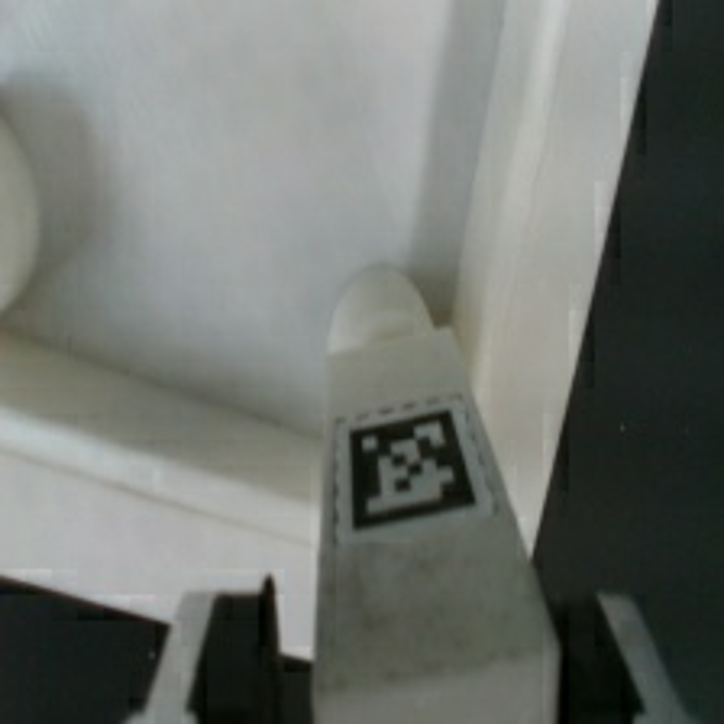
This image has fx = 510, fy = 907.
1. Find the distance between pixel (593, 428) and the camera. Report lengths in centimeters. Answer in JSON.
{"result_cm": 17.0}
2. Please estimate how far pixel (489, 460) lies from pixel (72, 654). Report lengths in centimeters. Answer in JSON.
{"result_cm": 15.5}
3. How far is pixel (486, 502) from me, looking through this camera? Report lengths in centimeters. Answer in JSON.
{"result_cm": 7.4}
